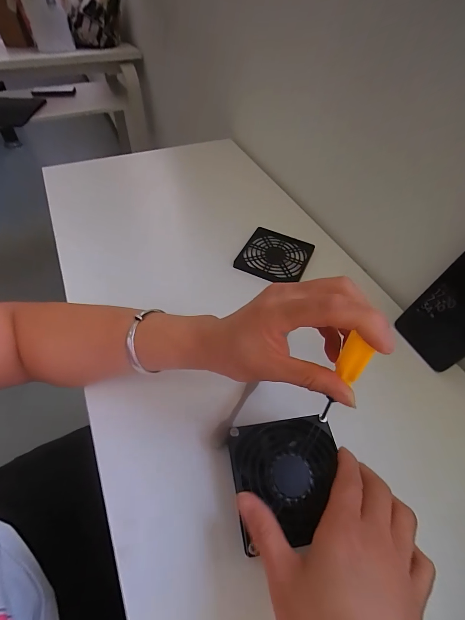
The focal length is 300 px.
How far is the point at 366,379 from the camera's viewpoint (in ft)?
1.353

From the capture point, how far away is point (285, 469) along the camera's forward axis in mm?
257

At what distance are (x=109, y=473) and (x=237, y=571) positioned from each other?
13.2 cm

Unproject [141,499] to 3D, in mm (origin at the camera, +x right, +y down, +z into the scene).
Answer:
(-79, 164, 263)

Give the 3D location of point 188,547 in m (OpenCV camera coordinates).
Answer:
(-0.036, 0.194, 0.249)

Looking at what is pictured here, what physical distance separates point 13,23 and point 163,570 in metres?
1.506

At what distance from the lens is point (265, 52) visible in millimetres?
907

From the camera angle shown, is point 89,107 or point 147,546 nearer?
point 147,546

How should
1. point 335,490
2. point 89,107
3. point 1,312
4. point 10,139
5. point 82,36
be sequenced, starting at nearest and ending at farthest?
point 335,490 < point 1,312 < point 82,36 < point 89,107 < point 10,139

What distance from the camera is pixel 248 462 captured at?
26.0cm

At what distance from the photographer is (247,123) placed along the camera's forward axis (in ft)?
4.423

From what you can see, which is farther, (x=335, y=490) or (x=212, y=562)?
(x=212, y=562)

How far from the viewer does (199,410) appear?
0.303 meters

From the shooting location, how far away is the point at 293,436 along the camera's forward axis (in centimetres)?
27.2

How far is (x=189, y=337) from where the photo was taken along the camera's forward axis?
249 millimetres

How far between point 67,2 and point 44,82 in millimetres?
300

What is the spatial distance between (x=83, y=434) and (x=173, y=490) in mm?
320

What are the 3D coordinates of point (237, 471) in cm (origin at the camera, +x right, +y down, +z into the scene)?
(0.4, 13.7, 25.8)

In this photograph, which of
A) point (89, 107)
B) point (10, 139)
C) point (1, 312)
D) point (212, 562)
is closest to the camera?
point (212, 562)

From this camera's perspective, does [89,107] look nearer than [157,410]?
No

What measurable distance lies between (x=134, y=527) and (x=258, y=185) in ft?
1.949

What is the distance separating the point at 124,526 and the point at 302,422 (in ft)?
0.569

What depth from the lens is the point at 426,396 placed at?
388 millimetres
